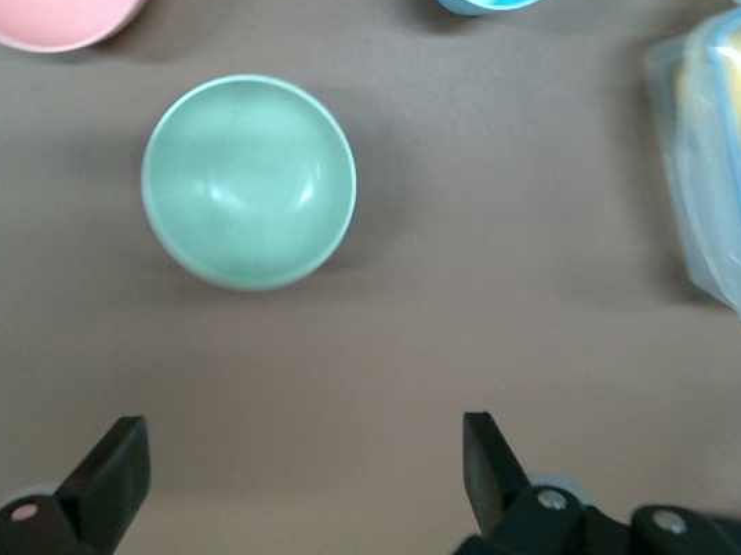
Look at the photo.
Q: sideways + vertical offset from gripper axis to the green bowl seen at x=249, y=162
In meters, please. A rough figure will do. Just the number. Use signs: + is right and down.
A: -0.05, -0.08
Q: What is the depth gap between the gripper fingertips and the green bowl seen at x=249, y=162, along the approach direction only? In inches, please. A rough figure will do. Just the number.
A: 9
